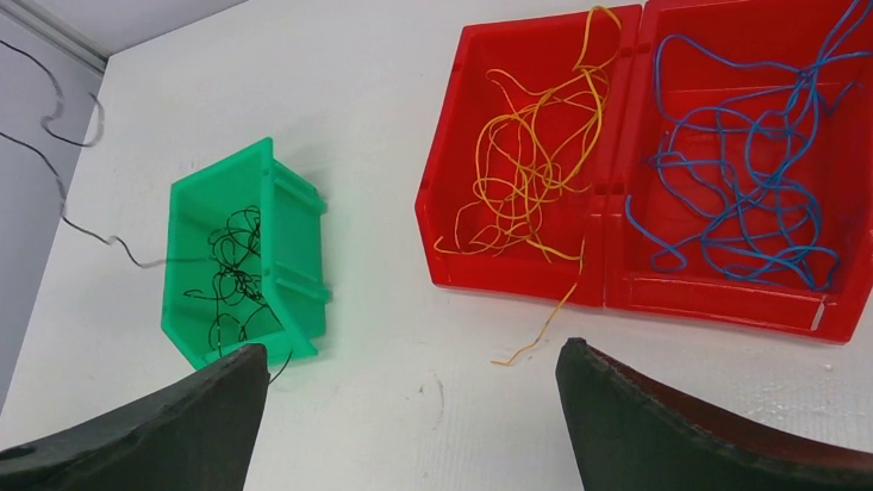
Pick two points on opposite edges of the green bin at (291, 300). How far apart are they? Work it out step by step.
Physical size ~ 13.3 cm
Edges: (168, 257), (320, 249)
Apparent size = sqrt((320 - 168)**2 + (257 - 249)**2) = 152 px
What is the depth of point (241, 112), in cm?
59.4
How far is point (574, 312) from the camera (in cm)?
35.2
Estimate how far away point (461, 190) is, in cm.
37.4
